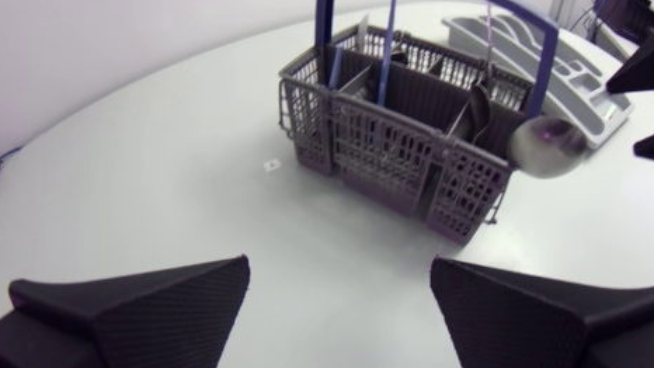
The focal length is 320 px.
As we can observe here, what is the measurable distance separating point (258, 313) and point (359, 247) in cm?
11.1

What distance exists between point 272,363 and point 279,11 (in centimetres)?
64.8

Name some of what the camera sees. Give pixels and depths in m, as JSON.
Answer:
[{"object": "basket", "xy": [396, 127], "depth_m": 0.233}]

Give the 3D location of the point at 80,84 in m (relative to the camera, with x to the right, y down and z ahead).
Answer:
(-0.501, -0.200, 0.479)

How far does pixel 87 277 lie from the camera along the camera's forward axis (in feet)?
0.903

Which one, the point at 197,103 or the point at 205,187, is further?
the point at 197,103

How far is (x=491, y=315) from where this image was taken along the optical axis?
0.070 metres

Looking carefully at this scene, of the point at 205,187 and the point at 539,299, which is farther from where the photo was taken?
the point at 205,187

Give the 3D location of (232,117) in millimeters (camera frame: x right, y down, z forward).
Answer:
(-134, -94, 428)

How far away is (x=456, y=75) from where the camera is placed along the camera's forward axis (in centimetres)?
31.9

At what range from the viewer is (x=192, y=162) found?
0.376 meters

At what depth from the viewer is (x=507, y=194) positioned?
1.054ft

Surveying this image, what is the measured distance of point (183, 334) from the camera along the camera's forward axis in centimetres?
6.7

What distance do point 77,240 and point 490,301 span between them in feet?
1.409

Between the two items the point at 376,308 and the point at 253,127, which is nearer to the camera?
the point at 376,308

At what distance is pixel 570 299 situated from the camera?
0.049 meters

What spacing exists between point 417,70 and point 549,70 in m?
0.121

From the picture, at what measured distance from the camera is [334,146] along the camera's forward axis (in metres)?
0.305
